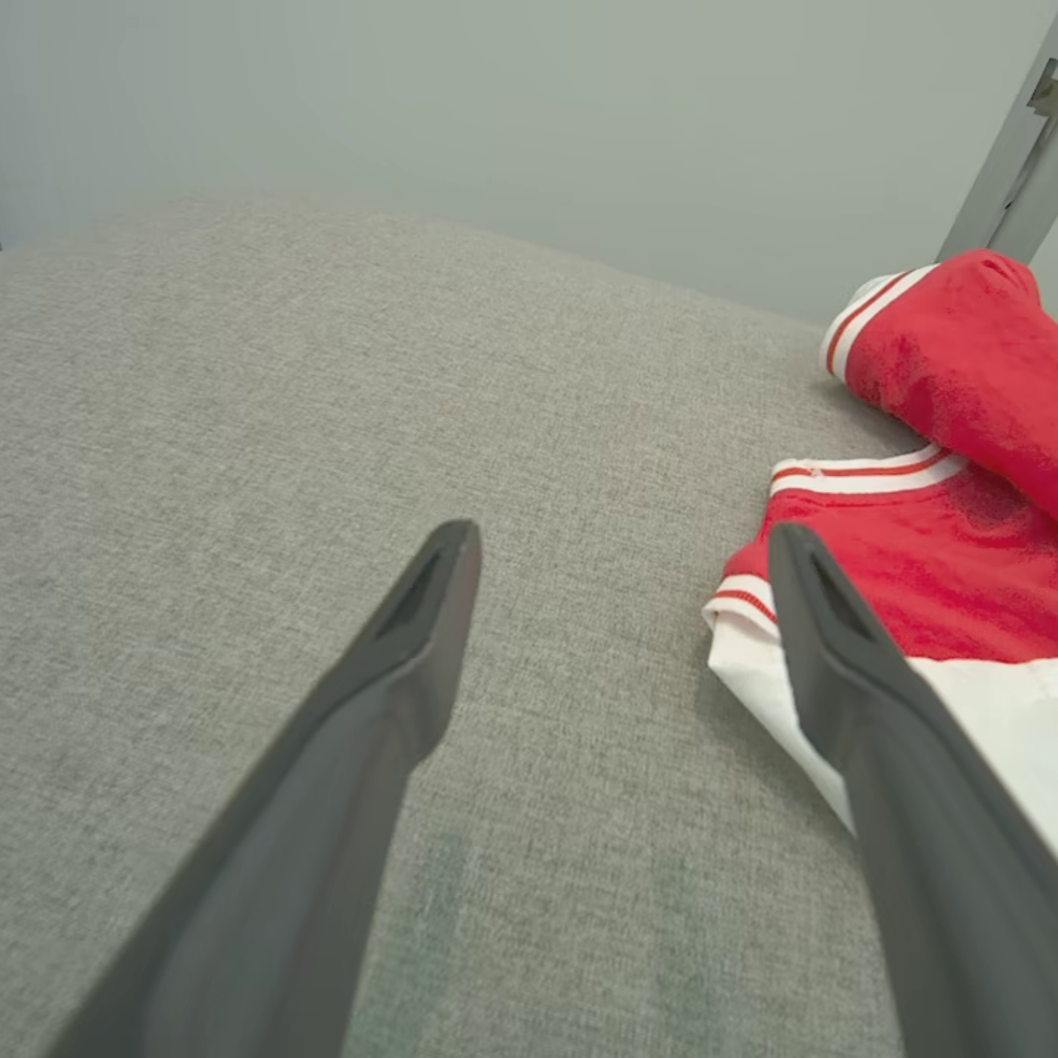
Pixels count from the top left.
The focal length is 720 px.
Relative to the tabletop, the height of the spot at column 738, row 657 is 20 mm.
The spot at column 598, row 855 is 0 mm above the tabletop.
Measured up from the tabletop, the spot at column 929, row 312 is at 39 mm.
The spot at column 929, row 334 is 36 mm above the tabletop.
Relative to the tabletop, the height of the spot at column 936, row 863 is 95 mm.
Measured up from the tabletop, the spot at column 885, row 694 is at 95 mm.
